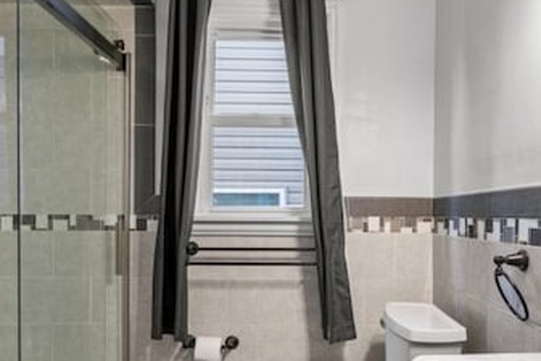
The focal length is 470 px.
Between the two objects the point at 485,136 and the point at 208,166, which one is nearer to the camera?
the point at 485,136

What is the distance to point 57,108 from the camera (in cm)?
183

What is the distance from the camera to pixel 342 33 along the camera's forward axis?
7.41 feet

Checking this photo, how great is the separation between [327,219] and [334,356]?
2.12 feet

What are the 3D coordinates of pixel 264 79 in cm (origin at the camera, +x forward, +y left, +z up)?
(229, 2, 47)

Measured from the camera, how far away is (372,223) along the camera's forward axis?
2188 millimetres

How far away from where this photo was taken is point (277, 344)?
2.13 meters

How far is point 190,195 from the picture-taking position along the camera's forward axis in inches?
81.5

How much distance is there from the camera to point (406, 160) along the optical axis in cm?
222

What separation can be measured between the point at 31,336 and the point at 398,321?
1249mm

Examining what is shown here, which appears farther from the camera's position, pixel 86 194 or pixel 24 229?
pixel 86 194

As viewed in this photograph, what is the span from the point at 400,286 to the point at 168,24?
5.10 ft

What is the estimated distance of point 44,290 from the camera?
66.9 inches

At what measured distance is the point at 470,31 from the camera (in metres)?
1.79

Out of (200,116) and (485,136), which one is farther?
(200,116)

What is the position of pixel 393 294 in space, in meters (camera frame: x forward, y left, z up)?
(2.13, -0.58, -0.53)

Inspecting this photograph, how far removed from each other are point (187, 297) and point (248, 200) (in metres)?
0.52

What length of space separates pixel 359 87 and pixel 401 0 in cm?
45

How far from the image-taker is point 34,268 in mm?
1654

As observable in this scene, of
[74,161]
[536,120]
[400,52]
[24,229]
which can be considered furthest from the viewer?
[400,52]

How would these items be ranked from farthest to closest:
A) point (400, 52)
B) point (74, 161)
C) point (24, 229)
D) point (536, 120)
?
1. point (400, 52)
2. point (74, 161)
3. point (24, 229)
4. point (536, 120)

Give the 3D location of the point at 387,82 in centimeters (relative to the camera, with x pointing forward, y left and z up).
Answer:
(224, -56, 45)

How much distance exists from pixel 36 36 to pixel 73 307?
3.22ft
